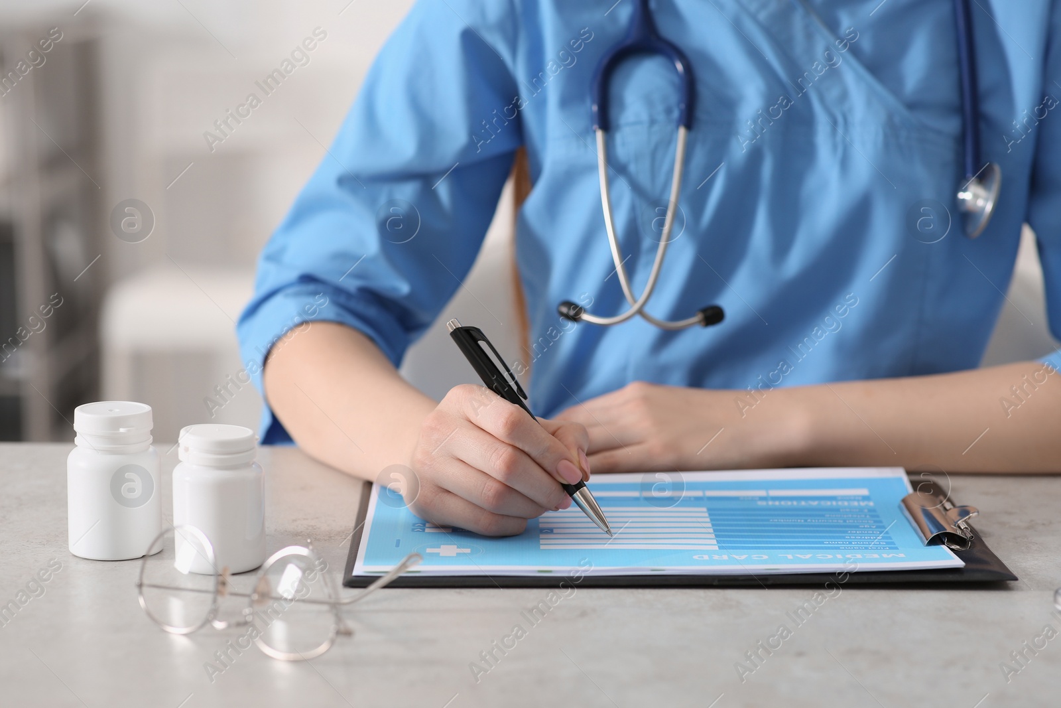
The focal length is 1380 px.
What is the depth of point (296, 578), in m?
0.616
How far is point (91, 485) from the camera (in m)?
0.645
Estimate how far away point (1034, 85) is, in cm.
90.9
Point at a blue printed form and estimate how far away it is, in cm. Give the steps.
Position in the image: (680, 527)
Opposite edges: (362, 543), (956, 557)
Size in pixels = sqrt((956 - 362)**2 + (557 - 543)**2) = 594 px
Physical size ~ 30.0 cm
Depth = focal length * physical size / size in pixels = 1380 * 30.0 / 594 = 69.7 cm
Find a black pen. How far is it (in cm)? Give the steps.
Position in the image: (518, 398)
Opposite edges: (454, 320), (609, 534)
Size in pixels = sqrt((609 - 454)**2 + (534 - 320)**2) = 264 px
Physical size ~ 13.5 cm
Depth = focal length * physical size / size in pixels = 1380 * 13.5 / 264 = 70.6 cm
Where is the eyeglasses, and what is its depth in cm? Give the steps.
Position in the image: (272, 600)
Opposite edges: (138, 578), (416, 564)
Size in pixels = sqrt((416 - 138)**2 + (578 - 564)**2) = 278 px
Physical size ~ 12.3 cm
Depth = focal length * physical size / size in pixels = 1380 * 12.3 / 278 = 61.1 cm
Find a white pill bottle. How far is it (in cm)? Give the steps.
Position in the image: (114, 482)
Opposite edges: (111, 559), (114, 401)
Size in pixels = sqrt((114 - 111)**2 + (559 - 401)**2) = 158 px
Physical size ~ 7.4 cm
Depth = focal length * physical size / size in pixels = 1380 * 7.4 / 158 = 64.6 cm
